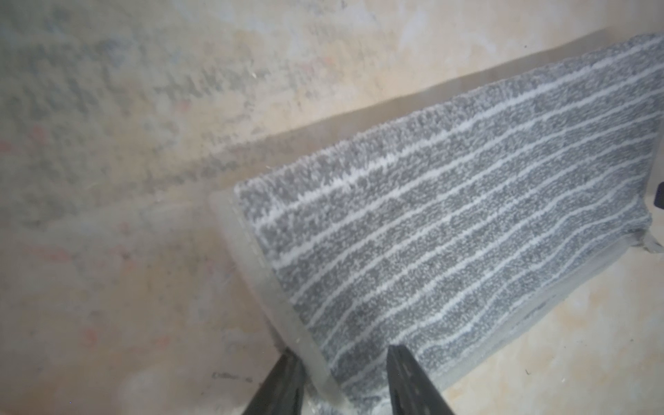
How far away from the viewer does the spot at (432, 358) sit (cm)?
=> 11.6 centimeters.
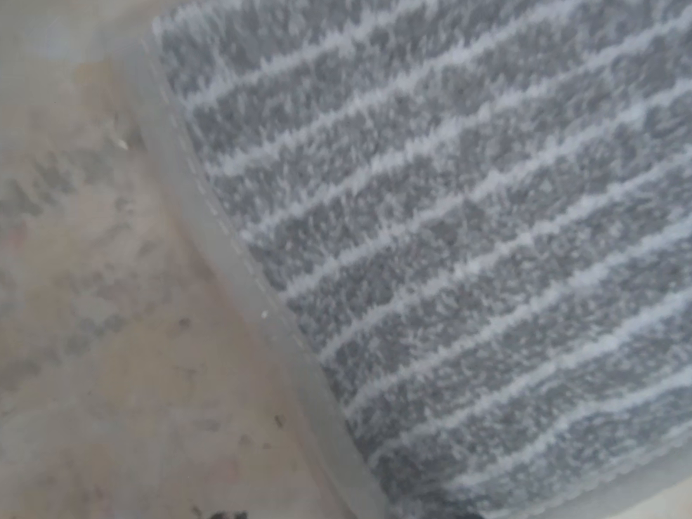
How far away from the viewer does the spot at (360, 279) sit (cm)?
=> 9.8 centimeters.
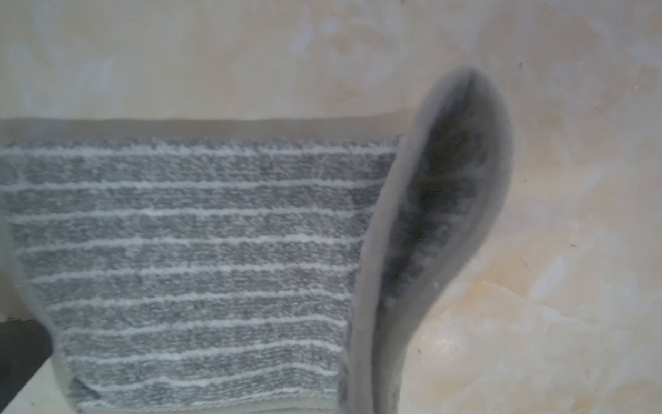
How far away from the viewer does the spot at (288, 253) sit (cm)?
=> 15.8 centimeters.
